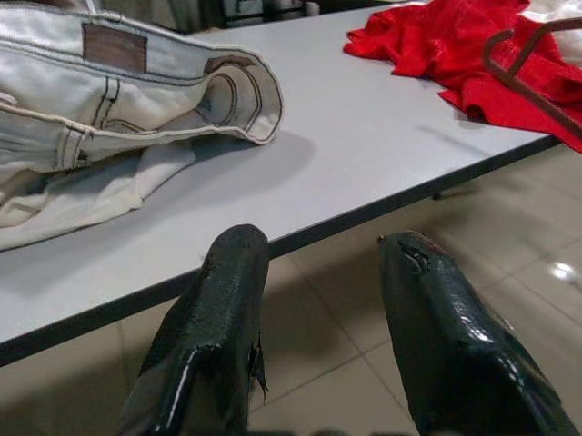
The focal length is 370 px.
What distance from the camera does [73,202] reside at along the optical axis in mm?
274

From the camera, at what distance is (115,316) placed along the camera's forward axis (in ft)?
0.701

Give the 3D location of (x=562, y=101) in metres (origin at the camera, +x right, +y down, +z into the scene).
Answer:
(0.275, -0.122, 0.374)

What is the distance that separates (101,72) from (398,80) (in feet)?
1.204

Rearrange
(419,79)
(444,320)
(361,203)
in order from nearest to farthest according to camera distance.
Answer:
(444,320) < (361,203) < (419,79)

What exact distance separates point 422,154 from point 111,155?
0.256m

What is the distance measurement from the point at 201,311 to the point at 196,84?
257 millimetres

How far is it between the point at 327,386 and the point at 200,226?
747 mm

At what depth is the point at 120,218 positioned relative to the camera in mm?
270

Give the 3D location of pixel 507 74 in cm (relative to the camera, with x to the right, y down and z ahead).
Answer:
(23.1, -15.6, 39.2)

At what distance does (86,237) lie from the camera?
0.255 meters

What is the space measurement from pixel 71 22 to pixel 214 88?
0.105 metres

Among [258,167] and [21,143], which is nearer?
[21,143]

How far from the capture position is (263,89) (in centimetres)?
33.2

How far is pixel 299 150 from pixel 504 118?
20.8 cm

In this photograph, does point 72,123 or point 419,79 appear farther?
point 419,79

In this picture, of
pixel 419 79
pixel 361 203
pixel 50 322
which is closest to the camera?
pixel 50 322

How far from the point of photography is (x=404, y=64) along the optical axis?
0.502m

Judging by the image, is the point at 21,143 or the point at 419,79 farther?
the point at 419,79

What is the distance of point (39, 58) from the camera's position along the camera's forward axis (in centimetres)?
22.8

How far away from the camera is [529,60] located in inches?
16.19

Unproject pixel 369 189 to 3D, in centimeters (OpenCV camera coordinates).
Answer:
(6.0, -2.4, 28.9)

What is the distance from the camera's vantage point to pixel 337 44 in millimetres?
656
